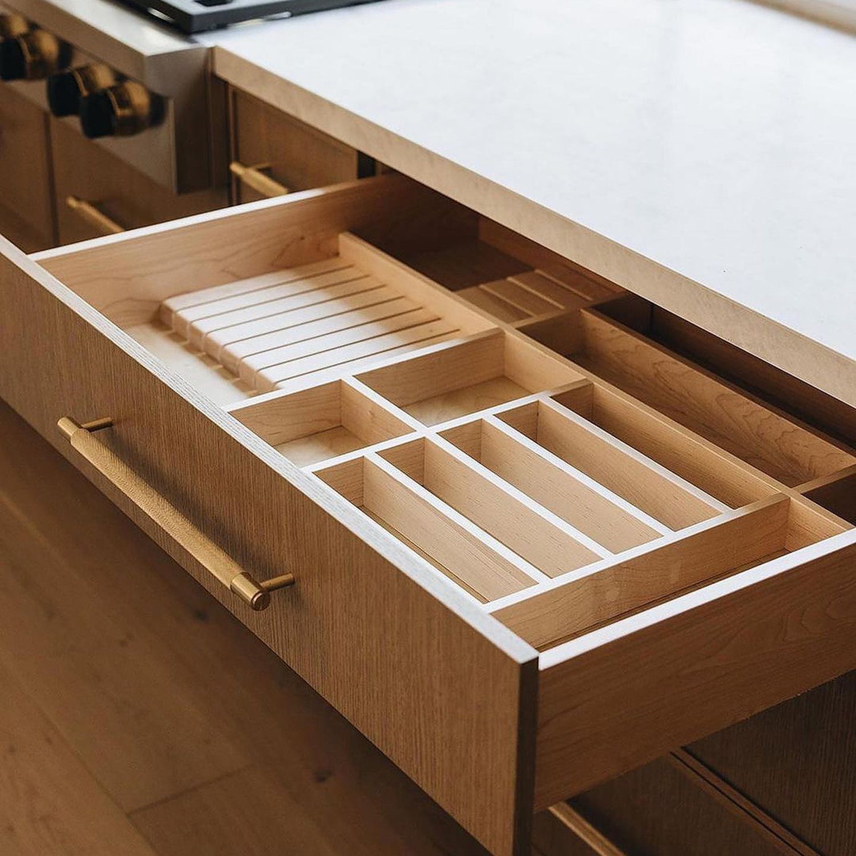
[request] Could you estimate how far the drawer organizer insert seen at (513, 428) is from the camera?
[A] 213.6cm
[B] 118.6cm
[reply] [A]
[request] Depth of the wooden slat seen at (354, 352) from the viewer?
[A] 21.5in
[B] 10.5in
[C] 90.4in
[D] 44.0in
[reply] [C]
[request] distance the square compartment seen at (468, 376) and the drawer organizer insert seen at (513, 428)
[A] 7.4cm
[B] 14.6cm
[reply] [B]
